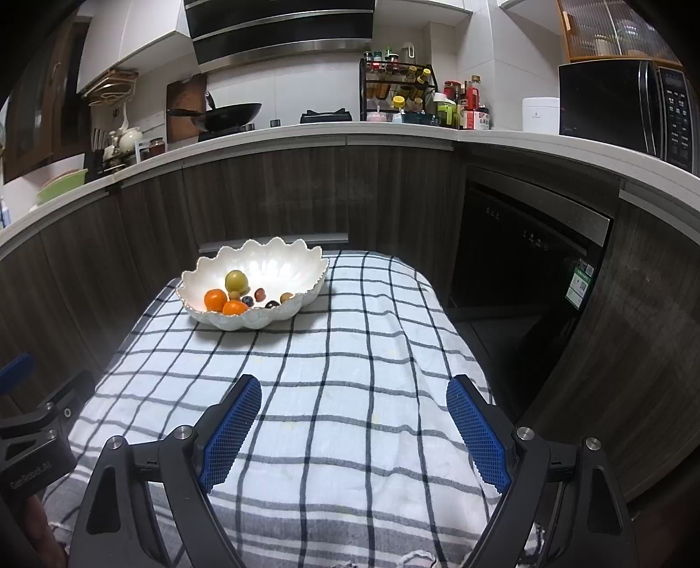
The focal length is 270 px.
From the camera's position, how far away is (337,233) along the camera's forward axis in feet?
3.023

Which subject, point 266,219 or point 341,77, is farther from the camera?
point 341,77

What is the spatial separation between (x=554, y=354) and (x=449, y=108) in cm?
94.9

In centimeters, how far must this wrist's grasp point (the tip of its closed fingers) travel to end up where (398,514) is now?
15.8

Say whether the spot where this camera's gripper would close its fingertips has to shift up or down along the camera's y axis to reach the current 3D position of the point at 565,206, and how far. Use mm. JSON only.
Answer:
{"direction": "up", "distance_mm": 211}

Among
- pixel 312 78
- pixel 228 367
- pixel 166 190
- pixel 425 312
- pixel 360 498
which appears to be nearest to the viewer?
pixel 360 498

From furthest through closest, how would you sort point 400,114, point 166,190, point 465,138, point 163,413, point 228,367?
point 400,114
point 166,190
point 465,138
point 228,367
point 163,413

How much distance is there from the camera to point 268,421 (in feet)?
0.899

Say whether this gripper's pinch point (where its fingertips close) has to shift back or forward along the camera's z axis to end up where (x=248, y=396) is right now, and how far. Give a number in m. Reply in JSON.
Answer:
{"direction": "back", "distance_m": 0.034}

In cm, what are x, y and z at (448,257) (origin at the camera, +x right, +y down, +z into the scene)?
(35.7, -16.6, 96.5)

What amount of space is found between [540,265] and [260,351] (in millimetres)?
560

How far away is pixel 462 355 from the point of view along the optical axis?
0.344 metres

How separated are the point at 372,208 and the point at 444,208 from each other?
25.6 cm

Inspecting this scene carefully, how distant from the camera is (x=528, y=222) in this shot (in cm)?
48.9

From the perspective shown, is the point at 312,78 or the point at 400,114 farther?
the point at 312,78

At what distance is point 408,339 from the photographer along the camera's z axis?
1.204 feet

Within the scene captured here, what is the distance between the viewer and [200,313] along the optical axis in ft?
1.172

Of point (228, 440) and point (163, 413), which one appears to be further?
point (163, 413)

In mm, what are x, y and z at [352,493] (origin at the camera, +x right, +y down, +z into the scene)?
(-1, 176, 202)

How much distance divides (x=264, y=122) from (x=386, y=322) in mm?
1290

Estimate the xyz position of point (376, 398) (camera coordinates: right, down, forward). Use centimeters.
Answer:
(2.7, 11.4, 30.0)

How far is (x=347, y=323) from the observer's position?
1.396 ft

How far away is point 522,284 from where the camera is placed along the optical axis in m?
0.550

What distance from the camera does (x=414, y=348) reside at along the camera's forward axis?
1.193 ft

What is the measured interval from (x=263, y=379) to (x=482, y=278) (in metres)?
0.691

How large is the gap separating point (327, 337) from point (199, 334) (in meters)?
0.223

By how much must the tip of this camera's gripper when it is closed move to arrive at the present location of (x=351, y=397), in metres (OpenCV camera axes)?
(-0.003, 0.077, 0.175)
